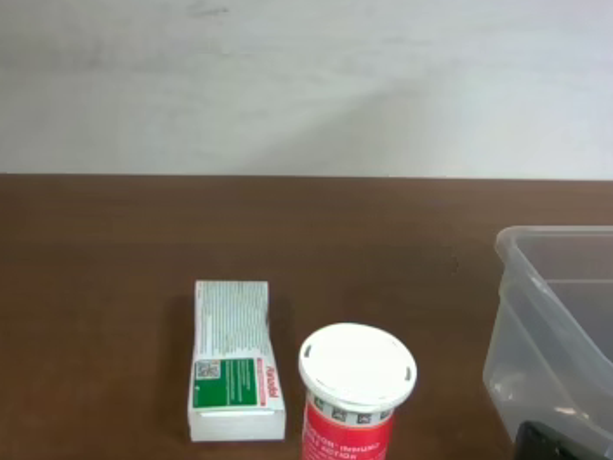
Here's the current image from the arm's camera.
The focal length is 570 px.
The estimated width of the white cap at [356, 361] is 1.3 inches.
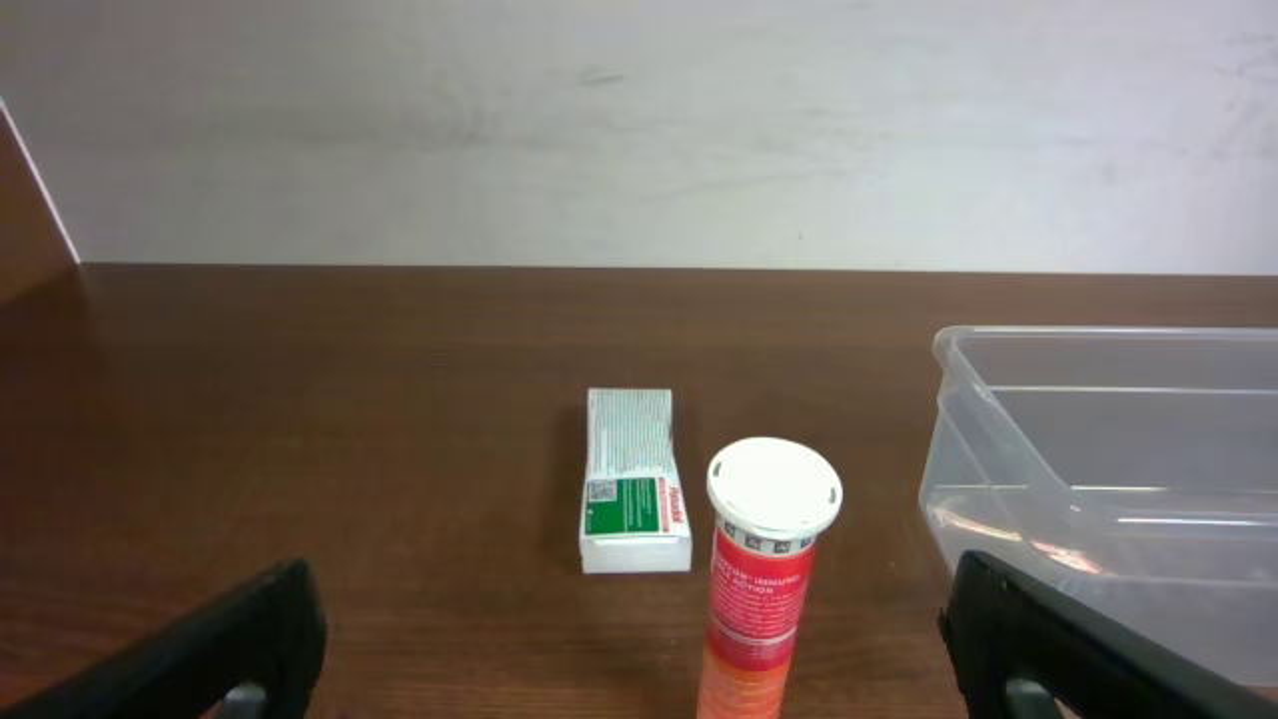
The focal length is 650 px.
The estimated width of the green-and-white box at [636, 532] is 1.8 inches.
